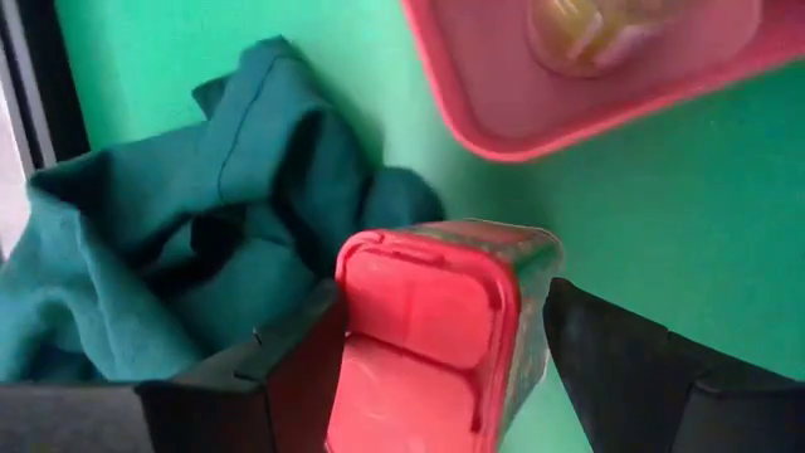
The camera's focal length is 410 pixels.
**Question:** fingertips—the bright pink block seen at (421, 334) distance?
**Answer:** I estimate 0.8 inches.

